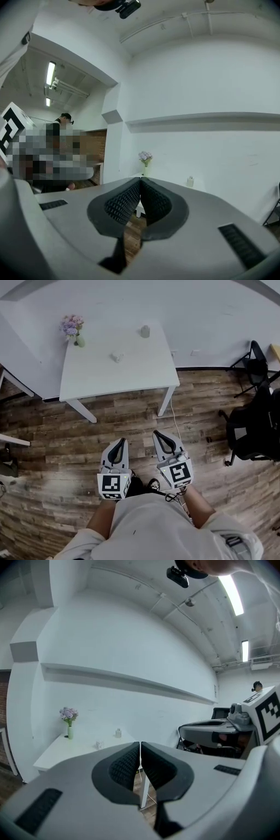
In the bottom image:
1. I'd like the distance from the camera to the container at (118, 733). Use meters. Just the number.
0.861
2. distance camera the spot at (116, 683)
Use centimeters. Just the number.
103.8
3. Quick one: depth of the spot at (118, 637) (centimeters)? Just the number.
90.8
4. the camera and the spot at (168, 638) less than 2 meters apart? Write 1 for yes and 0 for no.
1
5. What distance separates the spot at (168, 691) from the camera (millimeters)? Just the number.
1495
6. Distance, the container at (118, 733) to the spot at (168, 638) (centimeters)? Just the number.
191.7
